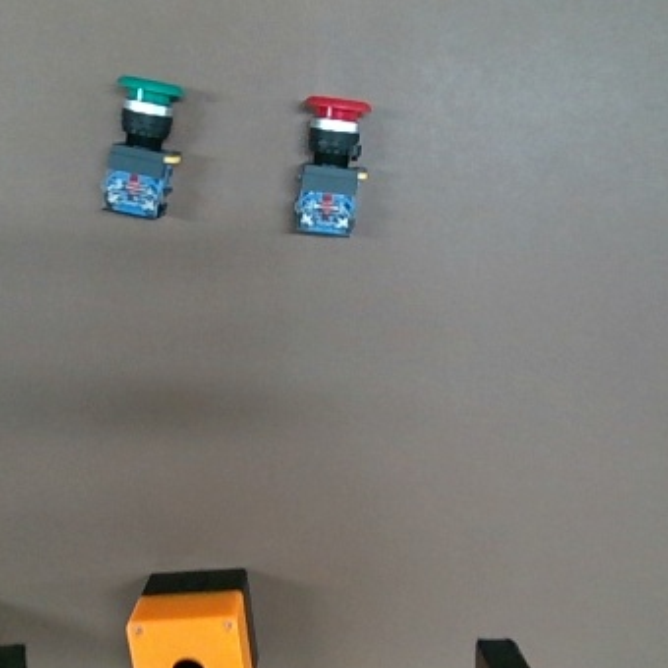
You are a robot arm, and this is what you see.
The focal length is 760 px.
If the orange box near [193, 647] were slid to the red button, which way would it move in the image, down or up? up
Determine whether the orange box near [193, 647] must move left or right to become horizontally centred in the image. right
is the red button on the right or left of the robot hand in this shot? right
Does pushing the gripper 20 cm ahead make its fingertips overshoot the red button? True or false? false
